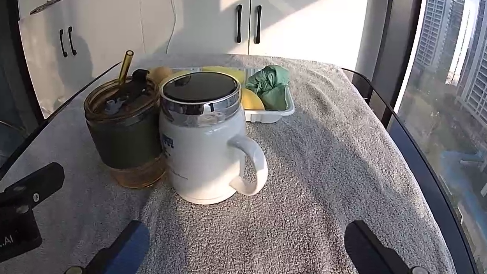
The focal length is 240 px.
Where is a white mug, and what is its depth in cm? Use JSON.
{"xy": [206, 141], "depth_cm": 20.2}
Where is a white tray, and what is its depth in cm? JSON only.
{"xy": [271, 115], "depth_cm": 35.0}
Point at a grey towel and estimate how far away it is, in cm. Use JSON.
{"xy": [284, 273], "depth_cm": 19.3}
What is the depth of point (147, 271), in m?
0.187
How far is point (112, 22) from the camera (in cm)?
68.2
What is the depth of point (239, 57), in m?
0.652
